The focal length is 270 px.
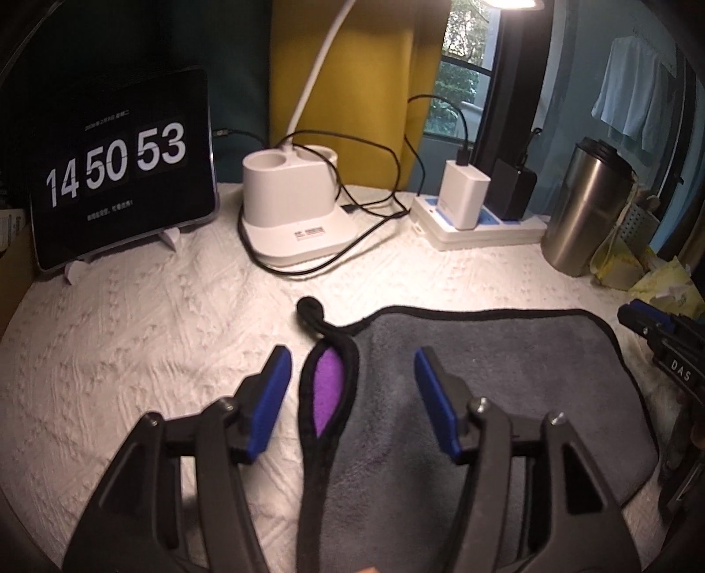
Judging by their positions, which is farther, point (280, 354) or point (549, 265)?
point (549, 265)

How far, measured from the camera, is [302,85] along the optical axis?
0.664 ft

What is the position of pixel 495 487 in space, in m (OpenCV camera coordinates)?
(0.035, 0.049, 0.044)

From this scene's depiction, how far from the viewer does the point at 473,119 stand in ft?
5.729

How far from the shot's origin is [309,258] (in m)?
0.225

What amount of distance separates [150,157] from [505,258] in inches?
15.36

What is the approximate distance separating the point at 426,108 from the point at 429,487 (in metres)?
0.322

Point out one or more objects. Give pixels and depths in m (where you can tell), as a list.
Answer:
- tablet clock [124,163]
- purple underside [328,392]: 0.146 m
- grey towel [507,388]: 0.148 m
- white textured table cover [154,344]: 0.150 m

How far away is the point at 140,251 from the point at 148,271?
0.133 feet

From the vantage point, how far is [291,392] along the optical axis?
0.477 ft

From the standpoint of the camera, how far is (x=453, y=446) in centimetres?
6.6

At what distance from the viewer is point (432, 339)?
16.9 centimetres

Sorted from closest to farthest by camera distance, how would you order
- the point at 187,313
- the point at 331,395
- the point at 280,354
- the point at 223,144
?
the point at 280,354 < the point at 331,395 < the point at 187,313 < the point at 223,144

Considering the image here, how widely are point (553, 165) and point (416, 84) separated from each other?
2.284 metres

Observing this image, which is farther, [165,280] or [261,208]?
[261,208]

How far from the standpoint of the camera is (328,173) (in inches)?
9.18

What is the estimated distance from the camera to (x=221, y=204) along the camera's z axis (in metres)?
0.278

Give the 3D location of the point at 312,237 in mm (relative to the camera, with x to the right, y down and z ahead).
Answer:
(-33, -42, 233)
